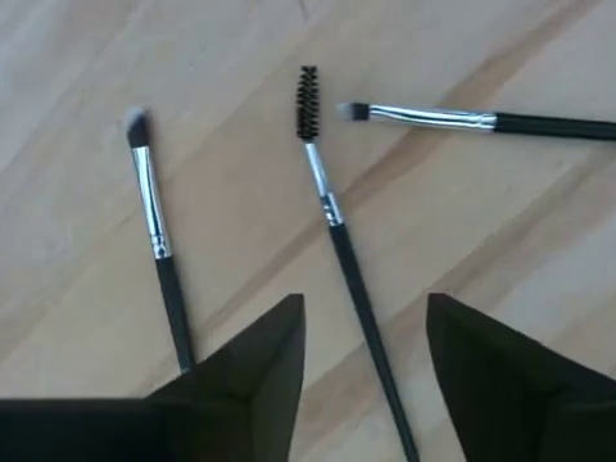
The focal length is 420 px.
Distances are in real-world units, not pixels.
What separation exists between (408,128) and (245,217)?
2.61 inches

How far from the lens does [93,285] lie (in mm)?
168

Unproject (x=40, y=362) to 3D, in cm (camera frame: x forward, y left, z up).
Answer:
(17.9, 11.4, -5.6)

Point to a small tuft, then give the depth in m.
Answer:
(139, 131), 0.152 m

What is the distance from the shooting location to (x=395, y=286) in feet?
0.509

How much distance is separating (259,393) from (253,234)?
0.098m

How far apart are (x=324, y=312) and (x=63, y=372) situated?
116 mm

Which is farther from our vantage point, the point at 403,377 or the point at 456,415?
the point at 403,377

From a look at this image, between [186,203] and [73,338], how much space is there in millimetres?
78

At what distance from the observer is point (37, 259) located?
16.8 cm

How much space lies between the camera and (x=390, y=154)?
0.144 m

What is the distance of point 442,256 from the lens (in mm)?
151

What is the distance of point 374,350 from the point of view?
160 millimetres

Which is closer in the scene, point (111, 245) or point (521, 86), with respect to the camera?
point (521, 86)

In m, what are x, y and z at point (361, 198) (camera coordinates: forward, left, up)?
(0.149, -0.019, 0.012)

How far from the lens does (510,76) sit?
0.135m

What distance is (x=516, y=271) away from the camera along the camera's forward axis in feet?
0.489

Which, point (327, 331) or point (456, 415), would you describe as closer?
point (456, 415)
